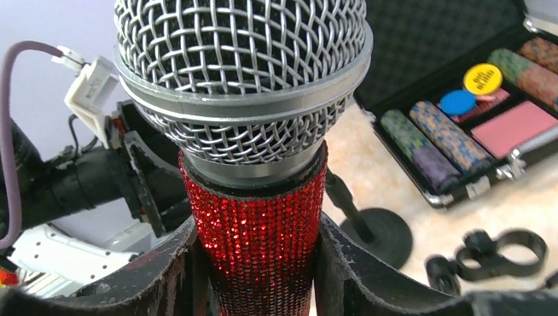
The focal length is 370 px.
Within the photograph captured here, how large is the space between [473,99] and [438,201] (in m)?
0.199

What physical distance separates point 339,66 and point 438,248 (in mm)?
458

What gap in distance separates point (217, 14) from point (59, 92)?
2.214 ft

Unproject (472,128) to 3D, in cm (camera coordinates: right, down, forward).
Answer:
(28.1, -4.3, 53.9)

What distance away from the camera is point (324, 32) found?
0.069m

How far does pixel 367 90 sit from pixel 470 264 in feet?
1.385

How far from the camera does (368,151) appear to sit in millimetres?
639

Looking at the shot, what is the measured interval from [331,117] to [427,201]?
0.465m

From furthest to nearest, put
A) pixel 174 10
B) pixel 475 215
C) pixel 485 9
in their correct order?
1. pixel 485 9
2. pixel 475 215
3. pixel 174 10

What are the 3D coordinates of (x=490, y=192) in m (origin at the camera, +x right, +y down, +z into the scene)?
(0.277, 0.045, 0.484)

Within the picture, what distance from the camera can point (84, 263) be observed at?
1.627 feet

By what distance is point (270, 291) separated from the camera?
115 mm

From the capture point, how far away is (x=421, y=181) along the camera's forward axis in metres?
0.509

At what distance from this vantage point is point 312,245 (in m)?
0.113

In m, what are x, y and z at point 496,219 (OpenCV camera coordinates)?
(0.271, 0.076, 0.457)

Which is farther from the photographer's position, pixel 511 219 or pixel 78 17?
pixel 78 17

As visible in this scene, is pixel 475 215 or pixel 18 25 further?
pixel 18 25

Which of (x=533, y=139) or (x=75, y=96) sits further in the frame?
(x=533, y=139)

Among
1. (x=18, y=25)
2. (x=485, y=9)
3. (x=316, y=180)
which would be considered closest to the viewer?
(x=316, y=180)

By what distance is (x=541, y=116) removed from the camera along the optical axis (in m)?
0.495

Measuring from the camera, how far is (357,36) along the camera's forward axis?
0.248ft

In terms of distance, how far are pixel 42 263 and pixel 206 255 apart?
1.685 ft

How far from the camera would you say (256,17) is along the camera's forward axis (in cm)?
6.4
